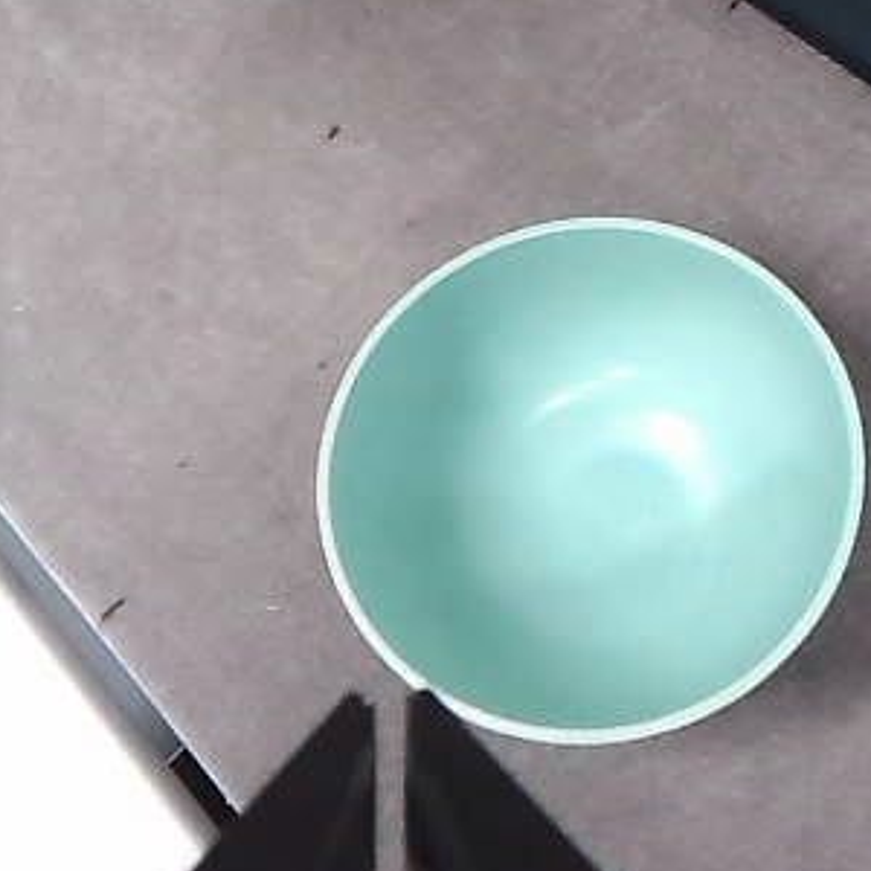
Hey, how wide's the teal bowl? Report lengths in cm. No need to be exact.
About 12 cm

